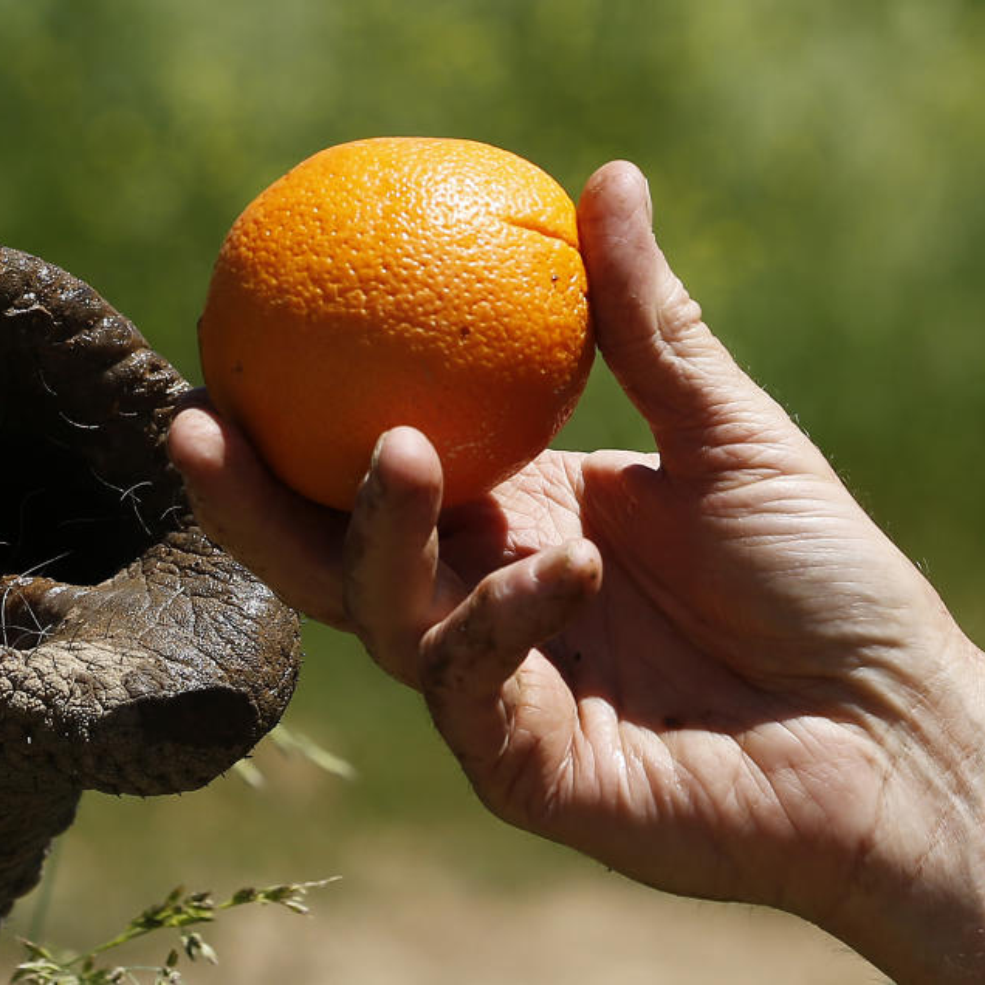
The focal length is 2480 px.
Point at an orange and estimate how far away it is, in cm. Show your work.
Location: (398, 315)
Edges: (203, 364), (581, 268)
Size in pixels = √((581 - 203)² + (364 - 268)²) = 390 px
Actual size ≈ 8.0 cm
Depth = focal length × actual size / size in pixels = 2480 × 8.0 / 390 = 50.9 cm
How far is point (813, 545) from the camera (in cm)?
56.1
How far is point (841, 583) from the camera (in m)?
0.560
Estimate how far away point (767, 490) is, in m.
0.564
